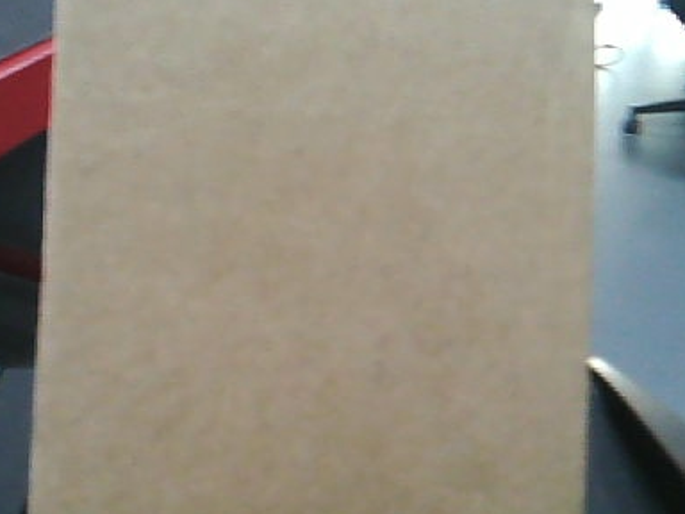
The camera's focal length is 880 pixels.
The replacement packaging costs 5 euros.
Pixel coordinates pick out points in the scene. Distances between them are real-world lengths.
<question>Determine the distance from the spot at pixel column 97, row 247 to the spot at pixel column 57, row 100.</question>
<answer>0.014 meters</answer>
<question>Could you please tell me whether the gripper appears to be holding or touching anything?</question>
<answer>A flat brown surface, like cardboard, fills most of the view right in front of the gripper, but it isn't clear whether the gripper is touching it.</answer>
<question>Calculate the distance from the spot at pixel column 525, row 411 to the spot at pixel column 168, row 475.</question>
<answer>0.032 meters</answer>
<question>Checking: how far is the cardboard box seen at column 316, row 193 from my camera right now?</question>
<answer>0.080 meters</answer>
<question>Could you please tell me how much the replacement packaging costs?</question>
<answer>The replacement packaging costs 5 euros.</answer>
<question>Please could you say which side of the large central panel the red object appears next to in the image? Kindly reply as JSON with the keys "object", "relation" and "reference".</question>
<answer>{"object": "red object", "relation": "to the left of", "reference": "large central panel"}</answer>
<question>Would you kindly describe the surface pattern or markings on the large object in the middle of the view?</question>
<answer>It is a plain brown surface with a faintly mottled texture and no clear printing.</answer>
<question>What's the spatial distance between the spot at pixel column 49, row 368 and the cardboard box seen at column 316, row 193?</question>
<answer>0.028 meters</answer>
